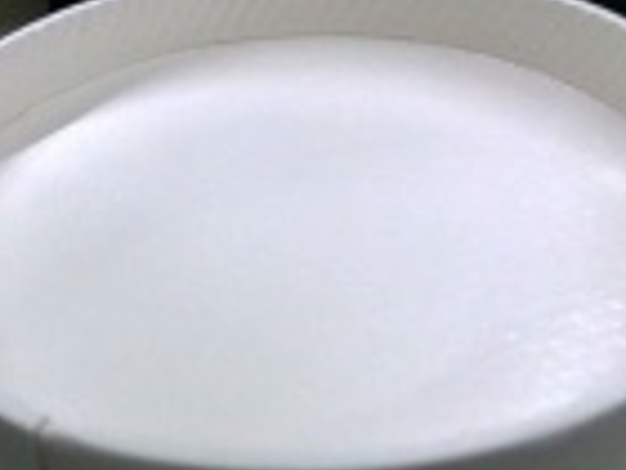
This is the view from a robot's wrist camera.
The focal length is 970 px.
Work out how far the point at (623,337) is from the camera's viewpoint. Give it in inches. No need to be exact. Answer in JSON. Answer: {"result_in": 3}
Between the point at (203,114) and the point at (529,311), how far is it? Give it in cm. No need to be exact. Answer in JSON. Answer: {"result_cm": 4}
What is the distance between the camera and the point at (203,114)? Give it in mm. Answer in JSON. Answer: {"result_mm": 99}
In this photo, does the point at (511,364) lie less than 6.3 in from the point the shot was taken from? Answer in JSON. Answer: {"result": true}
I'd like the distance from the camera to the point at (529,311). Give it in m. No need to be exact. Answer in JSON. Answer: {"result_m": 0.08}
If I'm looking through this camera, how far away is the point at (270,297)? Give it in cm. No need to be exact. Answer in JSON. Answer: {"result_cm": 8}
